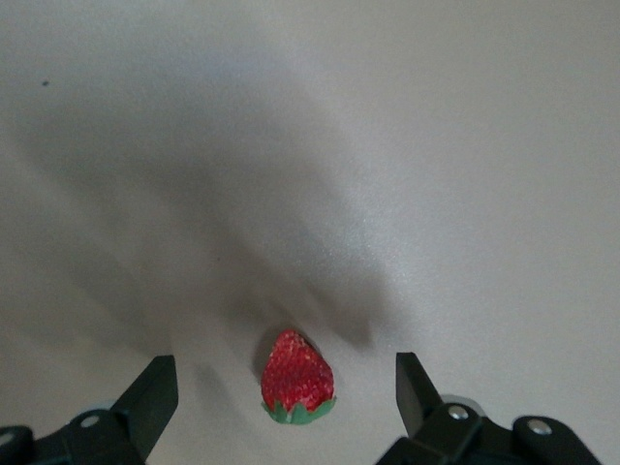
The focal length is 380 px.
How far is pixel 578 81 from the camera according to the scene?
0.17 meters

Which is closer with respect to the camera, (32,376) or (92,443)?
(92,443)

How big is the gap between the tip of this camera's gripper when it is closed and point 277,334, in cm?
1.6

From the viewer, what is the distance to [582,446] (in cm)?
9.4

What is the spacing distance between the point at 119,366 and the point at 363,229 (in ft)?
0.41

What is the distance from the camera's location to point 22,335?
159 mm

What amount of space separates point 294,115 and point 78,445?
0.443 ft

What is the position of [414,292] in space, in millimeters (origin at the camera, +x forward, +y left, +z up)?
(173, -47, -27)

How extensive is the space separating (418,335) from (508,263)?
54 millimetres

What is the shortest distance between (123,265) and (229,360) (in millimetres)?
62

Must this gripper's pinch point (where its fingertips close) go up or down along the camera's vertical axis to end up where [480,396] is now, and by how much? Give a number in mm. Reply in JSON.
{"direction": "down", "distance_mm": 20}

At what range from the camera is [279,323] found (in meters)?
0.17

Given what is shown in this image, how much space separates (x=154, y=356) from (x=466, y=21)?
203 mm

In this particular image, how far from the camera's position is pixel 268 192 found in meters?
0.16

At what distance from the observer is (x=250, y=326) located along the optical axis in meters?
0.17

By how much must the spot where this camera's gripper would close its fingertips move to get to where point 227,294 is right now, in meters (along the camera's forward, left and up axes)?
(0.002, 0.027, 0.033)

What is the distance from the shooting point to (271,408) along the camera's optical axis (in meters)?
0.15

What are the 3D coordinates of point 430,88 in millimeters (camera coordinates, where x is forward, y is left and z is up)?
(165, -52, 65)

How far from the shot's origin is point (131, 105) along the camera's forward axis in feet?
0.51

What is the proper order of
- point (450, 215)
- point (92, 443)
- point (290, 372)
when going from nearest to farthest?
point (92, 443), point (290, 372), point (450, 215)

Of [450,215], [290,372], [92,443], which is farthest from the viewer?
[450,215]

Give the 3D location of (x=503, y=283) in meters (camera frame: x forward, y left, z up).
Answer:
(0.177, -0.091, -0.023)

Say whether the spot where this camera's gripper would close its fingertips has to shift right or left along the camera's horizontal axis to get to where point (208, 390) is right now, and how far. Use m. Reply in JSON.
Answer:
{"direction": "left", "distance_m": 0.036}

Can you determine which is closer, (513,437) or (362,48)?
(513,437)

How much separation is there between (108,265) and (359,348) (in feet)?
0.38

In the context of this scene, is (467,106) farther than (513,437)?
Yes

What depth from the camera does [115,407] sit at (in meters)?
0.12
